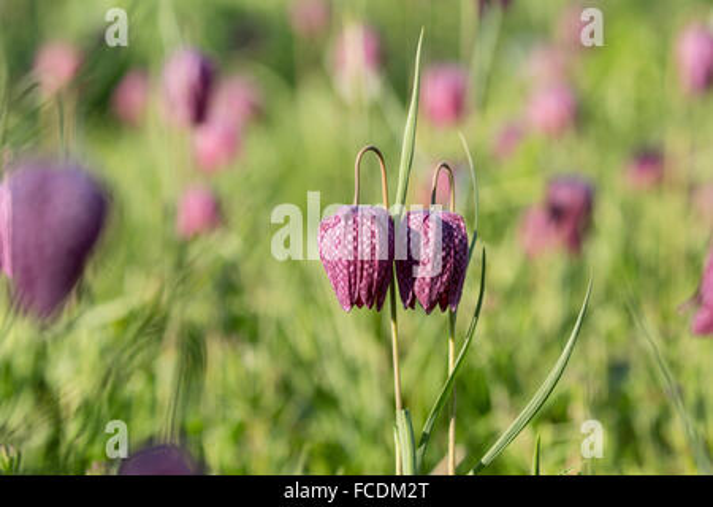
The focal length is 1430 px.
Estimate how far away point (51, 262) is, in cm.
46.9
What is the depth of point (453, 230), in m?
0.525
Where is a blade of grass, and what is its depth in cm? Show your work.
Location: (452, 376)
Endpoints: (419, 469), (484, 249)
Apparent size = √((484 − 419)² + (469 − 249)²) = 229 px
Physical size ≈ 8.2 cm
Distance = focal length × physical size / apparent size = 1430 × 8.2 / 229 = 51.2 cm
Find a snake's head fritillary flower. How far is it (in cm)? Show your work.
Location: (360, 247)
Endpoints: (355, 304), (366, 146)
Apparent size = √((366 − 355)² + (304 − 146)²) = 158 px
Physical size ≈ 5.9 cm
Distance = focal length × physical size / apparent size = 1430 × 5.9 / 158 = 53.4 cm
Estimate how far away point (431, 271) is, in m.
0.525
